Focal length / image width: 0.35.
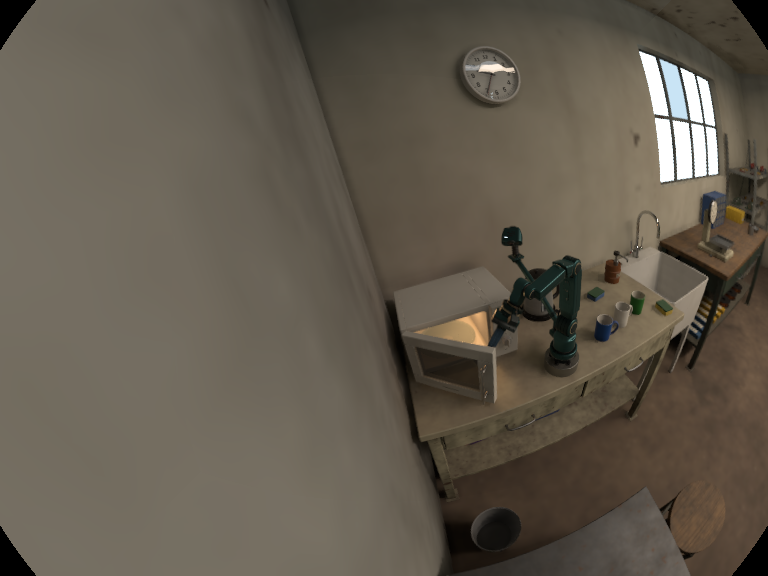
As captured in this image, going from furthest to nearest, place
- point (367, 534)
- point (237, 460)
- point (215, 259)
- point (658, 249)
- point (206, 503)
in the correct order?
1. point (658, 249)
2. point (367, 534)
3. point (215, 259)
4. point (237, 460)
5. point (206, 503)

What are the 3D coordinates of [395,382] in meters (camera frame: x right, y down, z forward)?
(0.040, 0.331, 0.915)

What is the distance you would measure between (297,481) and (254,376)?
0.09 meters

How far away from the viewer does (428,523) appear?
643 millimetres

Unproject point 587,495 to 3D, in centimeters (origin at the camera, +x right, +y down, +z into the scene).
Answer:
(115.8, 118.1, 91.0)

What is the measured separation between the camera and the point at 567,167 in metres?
1.14

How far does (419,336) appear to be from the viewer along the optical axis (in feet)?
3.06

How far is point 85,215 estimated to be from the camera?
0.202 ft

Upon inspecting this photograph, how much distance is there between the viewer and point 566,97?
0.96 metres

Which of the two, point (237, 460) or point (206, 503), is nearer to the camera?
point (206, 503)

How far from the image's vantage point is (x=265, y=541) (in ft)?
0.33

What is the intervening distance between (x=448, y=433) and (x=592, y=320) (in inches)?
33.97

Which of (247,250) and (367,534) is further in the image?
(367,534)

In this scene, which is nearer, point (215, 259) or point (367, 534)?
point (215, 259)

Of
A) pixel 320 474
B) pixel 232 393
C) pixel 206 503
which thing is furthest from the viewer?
pixel 320 474

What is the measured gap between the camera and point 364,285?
0.85 metres

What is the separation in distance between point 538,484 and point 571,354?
3.250 feet

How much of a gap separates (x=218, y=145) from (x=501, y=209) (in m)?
1.31

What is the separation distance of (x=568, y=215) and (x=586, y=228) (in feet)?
0.60

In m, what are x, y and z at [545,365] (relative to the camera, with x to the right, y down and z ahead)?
(0.633, 0.304, 0.908)

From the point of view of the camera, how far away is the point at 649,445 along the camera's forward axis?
918 mm

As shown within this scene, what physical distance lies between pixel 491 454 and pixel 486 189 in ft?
4.63

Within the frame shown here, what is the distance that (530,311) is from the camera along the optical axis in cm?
118.5
